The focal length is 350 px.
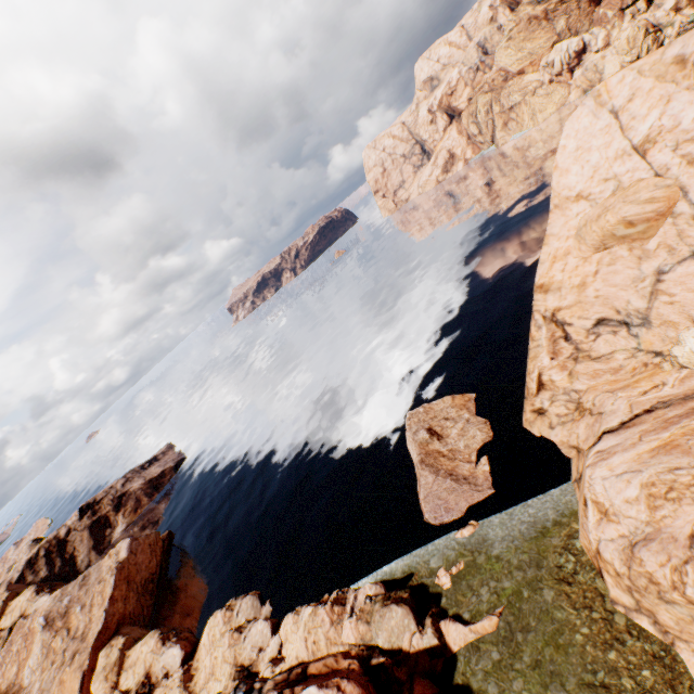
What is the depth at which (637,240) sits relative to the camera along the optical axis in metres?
22.6

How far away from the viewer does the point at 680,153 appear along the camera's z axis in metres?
19.0

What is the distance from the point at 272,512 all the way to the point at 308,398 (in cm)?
2283

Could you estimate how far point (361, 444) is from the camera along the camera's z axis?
44062 mm

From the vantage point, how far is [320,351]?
7956cm

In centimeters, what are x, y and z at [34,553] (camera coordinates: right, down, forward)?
(-6457, 4264, 7162)

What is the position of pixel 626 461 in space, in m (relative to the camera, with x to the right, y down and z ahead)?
(14.57, 5.97, 18.11)

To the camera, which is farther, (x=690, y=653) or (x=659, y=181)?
(x=659, y=181)

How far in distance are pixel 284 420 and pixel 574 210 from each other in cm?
5354

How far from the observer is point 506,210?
7000 centimetres

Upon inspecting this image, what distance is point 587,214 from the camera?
25172mm

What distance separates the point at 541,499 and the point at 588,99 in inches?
1102

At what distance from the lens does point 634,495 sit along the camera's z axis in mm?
16531

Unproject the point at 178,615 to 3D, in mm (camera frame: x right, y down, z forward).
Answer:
(-20607, 32799, 42406)

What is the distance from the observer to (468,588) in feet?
73.9

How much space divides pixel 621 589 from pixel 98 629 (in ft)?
171

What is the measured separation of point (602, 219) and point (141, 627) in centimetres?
6299

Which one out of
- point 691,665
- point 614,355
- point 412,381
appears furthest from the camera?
point 412,381

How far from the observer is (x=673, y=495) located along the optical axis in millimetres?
15297

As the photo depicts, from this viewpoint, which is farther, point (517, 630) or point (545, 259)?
point (545, 259)

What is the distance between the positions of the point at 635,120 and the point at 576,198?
549 centimetres

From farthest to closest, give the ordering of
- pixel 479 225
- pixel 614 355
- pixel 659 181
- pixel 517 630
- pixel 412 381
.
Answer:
1. pixel 479 225
2. pixel 412 381
3. pixel 614 355
4. pixel 659 181
5. pixel 517 630
